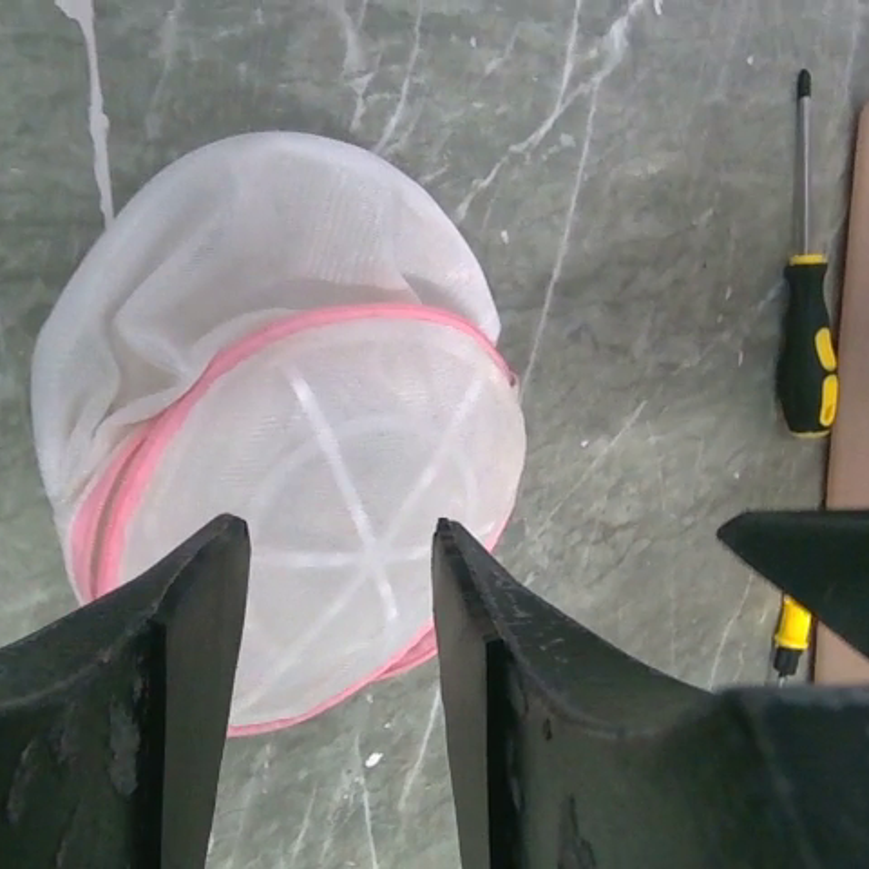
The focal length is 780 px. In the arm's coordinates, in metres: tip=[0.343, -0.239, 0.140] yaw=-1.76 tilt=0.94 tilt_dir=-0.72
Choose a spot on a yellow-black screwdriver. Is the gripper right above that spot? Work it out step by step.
Yellow-black screwdriver: pixel (804, 344)
Spot straight below the gripper: (176, 470)
Error right in the image ≈ 0.370 m
Error up in the image ≈ 0.039 m
Image right, in the arm's axes = (cos(yaw), sin(yaw)) = (cos(-1.76), sin(-1.76)) = (-0.188, -0.982)
Image up, in the arm's axes = (-sin(yaw), cos(yaw)) = (0.982, -0.188)
Move = error right × image right + error up × image up = 0.370 × (-0.188, -0.982) + 0.039 × (0.982, -0.188) = (-0.031, -0.371) m
New position = tip + move = (0.343, -0.239) + (-0.031, -0.371) = (0.312, -0.610) m
Length of the move = √((-0.031)² + (-0.371)²) = 0.372 m
Lined up (within 0.02 m)? 0.372 ≥ 0.02, so no
